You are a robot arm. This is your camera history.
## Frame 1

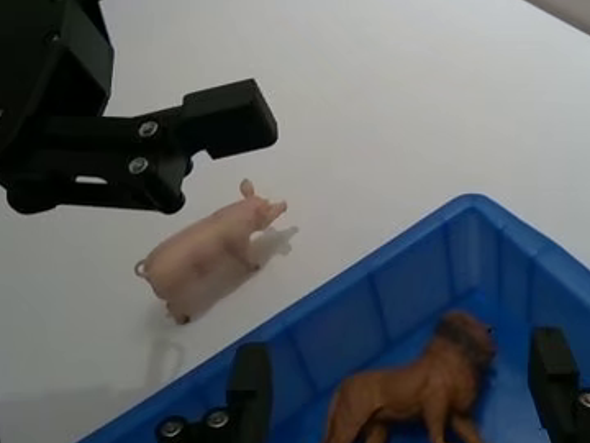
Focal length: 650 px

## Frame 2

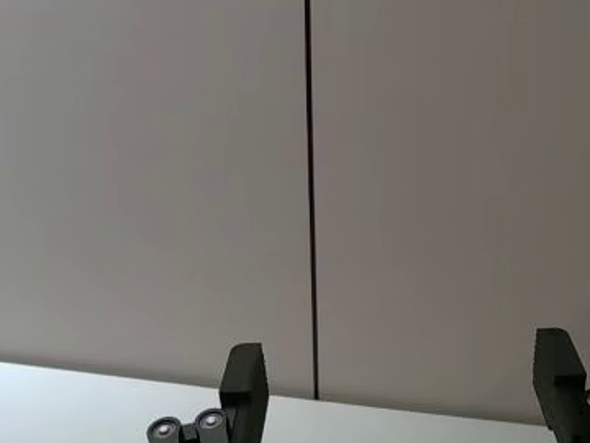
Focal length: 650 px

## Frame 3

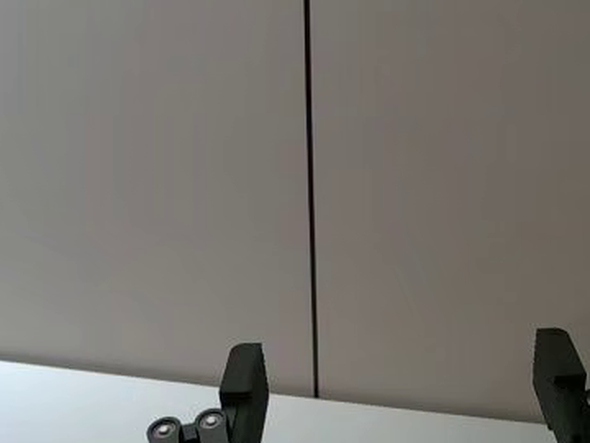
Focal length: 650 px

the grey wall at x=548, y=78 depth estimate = 43.4 cm
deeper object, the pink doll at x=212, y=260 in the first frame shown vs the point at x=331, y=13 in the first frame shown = the point at x=331, y=13 in the first frame shown
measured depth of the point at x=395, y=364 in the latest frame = 56.8 cm
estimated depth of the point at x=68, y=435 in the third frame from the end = 37.6 cm
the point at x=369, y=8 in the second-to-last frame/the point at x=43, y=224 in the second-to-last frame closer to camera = the point at x=369, y=8 in the second-to-last frame
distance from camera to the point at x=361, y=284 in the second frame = 54.6 cm
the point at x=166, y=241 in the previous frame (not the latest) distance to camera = 58.3 cm
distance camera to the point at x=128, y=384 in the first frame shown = 38.9 cm
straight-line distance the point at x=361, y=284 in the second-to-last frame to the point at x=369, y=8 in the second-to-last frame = 22.5 cm
